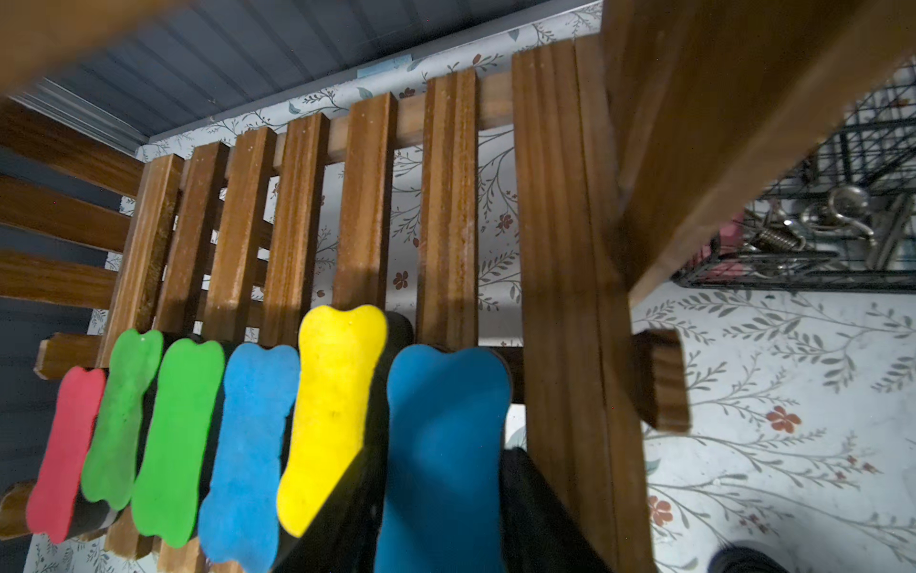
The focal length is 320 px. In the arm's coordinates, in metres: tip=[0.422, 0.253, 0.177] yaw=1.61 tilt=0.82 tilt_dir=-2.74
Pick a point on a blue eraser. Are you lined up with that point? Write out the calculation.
Blue eraser: at (445, 436)
Spot straight below the gripper: (445, 464)
Error right in the picture ≈ 0.003 m
Error up in the picture ≈ 0.009 m
Picture right, in the arm's axes = (cos(yaw), sin(yaw)) = (cos(1.61), sin(1.61)) = (-0.039, 0.999)
Picture up, in the arm's axes = (-sin(yaw), cos(yaw)) = (-0.999, -0.039)
Move = error right × picture right + error up × picture up = 0.003 × (-0.039, 0.999) + 0.009 × (-0.999, -0.039) = (-0.009, 0.003) m
Target = tip + move = (0.422, 0.253) + (-0.009, 0.003) = (0.413, 0.256) m
Distance to move = √((-0.009)² + 0.003²) = 0.009 m
Lined up (within 0.02 m)? 0.009 < 0.02, so yes
